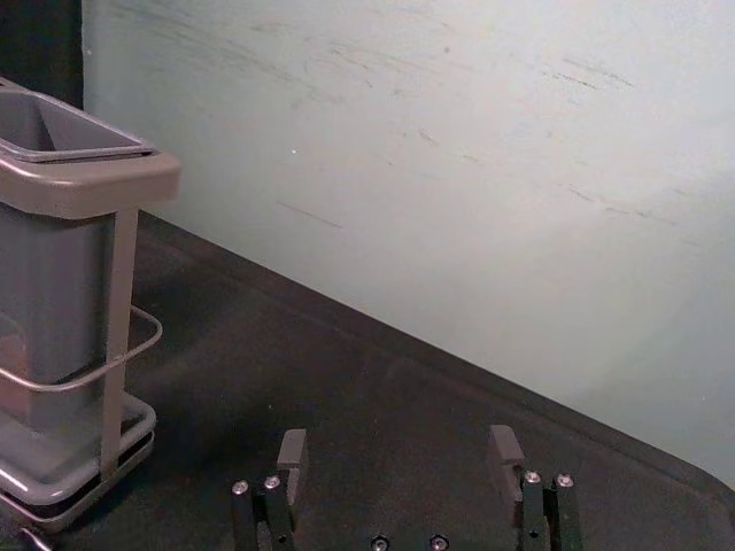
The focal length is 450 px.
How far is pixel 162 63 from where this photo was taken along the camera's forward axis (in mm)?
742

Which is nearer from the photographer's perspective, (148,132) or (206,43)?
(206,43)

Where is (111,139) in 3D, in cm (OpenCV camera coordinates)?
(-9.9, -5.3, 17.5)

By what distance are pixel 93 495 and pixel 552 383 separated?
0.683 metres

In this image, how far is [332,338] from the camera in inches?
15.07

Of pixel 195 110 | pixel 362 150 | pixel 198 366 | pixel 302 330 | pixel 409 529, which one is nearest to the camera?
pixel 409 529

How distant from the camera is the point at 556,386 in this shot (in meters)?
0.732

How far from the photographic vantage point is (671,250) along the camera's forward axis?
61.0 centimetres

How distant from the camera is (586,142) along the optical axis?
0.595 m

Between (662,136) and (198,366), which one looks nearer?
(198,366)

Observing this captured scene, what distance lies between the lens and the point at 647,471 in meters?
0.362

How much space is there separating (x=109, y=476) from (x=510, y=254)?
0.589 meters

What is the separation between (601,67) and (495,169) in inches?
6.91

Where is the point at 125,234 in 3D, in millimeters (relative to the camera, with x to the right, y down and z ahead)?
(-89, -15, 166)

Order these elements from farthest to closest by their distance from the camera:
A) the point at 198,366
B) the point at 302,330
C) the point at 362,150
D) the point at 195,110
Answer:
1. the point at 195,110
2. the point at 362,150
3. the point at 302,330
4. the point at 198,366

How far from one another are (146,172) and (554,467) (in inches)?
13.06

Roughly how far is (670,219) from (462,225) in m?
0.274

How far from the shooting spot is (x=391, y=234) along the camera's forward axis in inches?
28.57

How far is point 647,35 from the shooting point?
1.754ft

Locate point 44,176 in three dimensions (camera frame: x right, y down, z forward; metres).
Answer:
(-0.091, -0.028, 0.127)

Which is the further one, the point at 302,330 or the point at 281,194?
the point at 281,194

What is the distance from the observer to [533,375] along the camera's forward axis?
2.421ft

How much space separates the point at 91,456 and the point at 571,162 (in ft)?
2.027
